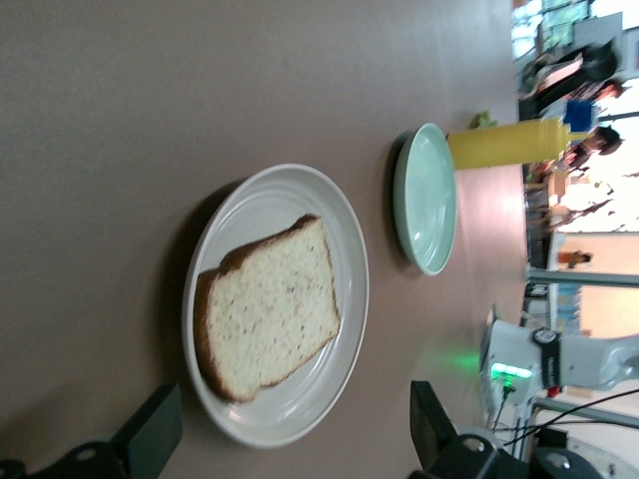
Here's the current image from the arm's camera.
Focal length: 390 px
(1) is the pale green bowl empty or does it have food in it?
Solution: The pale green bowl looks empty.
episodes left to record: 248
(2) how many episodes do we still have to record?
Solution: 248 episodes
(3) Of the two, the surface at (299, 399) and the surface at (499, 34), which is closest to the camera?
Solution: the surface at (299, 399)
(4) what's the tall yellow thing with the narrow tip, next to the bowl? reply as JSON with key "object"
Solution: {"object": "squeeze bottle"}
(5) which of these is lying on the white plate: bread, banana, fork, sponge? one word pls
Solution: Bread
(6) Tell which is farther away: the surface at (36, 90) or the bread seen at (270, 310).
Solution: the bread seen at (270, 310)
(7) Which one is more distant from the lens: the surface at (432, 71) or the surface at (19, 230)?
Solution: the surface at (432, 71)
